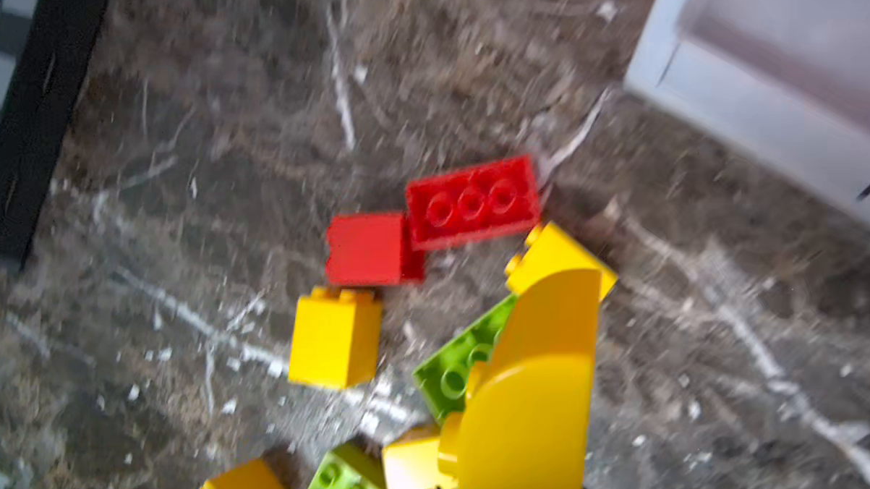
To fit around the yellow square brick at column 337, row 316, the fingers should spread four centimetres.
